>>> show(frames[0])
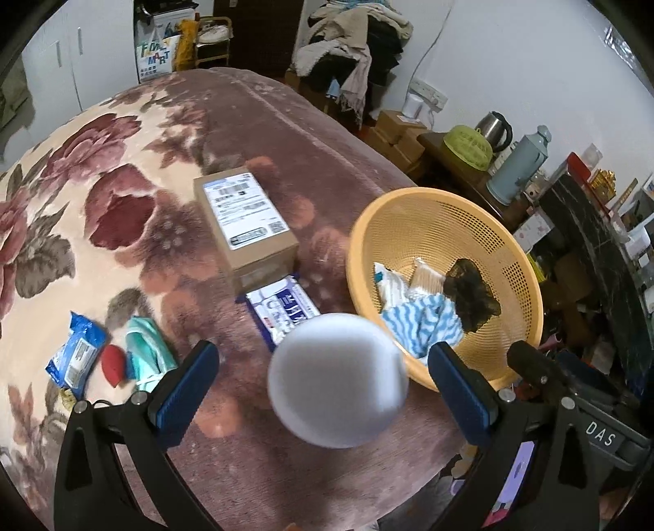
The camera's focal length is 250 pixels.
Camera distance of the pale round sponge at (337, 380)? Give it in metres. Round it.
0.15 metres
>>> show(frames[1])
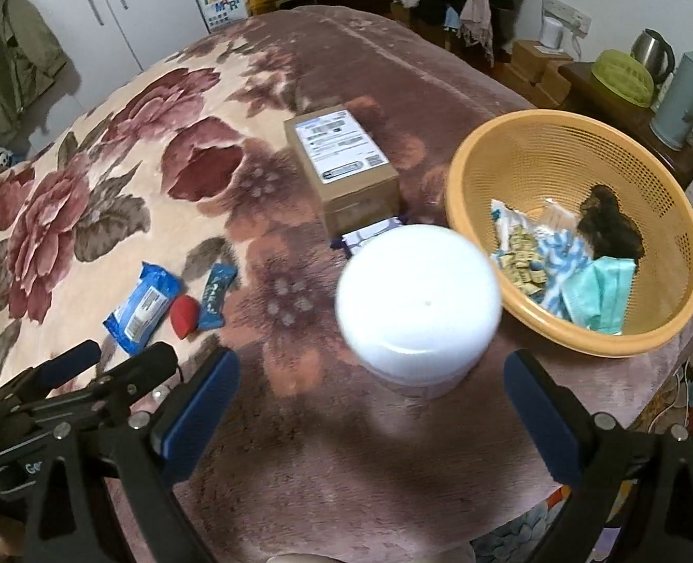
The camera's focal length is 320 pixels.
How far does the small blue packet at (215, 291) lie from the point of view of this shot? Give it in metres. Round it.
0.35 metres
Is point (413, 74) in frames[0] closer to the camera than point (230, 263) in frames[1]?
No
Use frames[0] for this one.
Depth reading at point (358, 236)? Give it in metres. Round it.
0.27 metres
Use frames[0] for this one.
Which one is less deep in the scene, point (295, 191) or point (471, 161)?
Point (295, 191)
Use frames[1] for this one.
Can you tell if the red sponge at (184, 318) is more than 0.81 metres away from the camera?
No
